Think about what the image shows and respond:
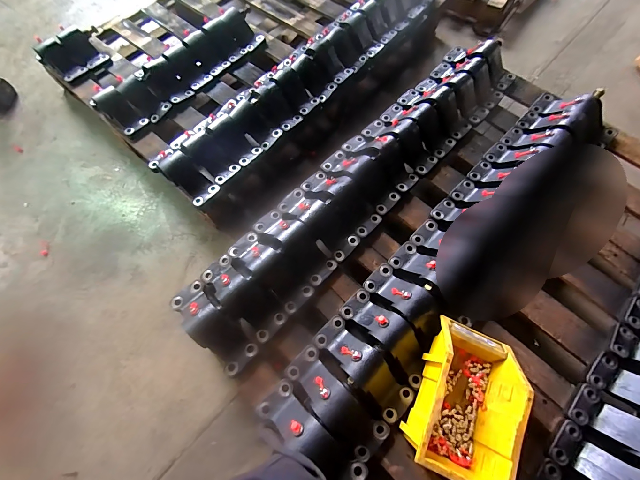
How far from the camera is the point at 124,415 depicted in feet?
2.232

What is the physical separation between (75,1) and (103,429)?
2.015 m

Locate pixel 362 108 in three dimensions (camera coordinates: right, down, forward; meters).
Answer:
(0.160, -0.489, 1.082)

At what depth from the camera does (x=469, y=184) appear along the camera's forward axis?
2.538 ft

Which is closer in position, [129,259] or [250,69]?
[129,259]

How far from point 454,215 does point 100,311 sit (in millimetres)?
1001

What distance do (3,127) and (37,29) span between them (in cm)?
68.4

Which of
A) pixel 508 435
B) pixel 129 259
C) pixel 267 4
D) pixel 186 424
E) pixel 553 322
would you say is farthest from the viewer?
pixel 267 4

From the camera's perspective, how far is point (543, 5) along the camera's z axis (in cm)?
129.5

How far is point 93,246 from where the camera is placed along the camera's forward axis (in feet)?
2.908

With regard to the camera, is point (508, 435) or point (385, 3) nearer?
point (508, 435)

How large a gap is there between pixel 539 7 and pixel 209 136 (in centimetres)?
155.3

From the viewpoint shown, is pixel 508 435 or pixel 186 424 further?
pixel 186 424

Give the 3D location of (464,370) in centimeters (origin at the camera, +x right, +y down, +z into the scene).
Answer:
(29.2, 26.3, 58.8)

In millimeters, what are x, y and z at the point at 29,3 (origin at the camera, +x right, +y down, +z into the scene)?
(-1507, -1230, 1513)

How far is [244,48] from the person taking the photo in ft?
3.375

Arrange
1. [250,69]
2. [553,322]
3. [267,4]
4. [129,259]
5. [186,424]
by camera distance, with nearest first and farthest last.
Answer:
[553,322], [186,424], [129,259], [250,69], [267,4]

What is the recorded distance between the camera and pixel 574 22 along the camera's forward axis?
1241mm

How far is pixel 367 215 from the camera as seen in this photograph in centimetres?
73.6

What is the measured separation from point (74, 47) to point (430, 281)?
1425 mm

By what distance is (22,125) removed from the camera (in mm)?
1102

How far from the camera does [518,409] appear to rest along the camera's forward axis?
487 millimetres

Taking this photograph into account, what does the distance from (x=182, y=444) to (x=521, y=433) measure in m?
0.694
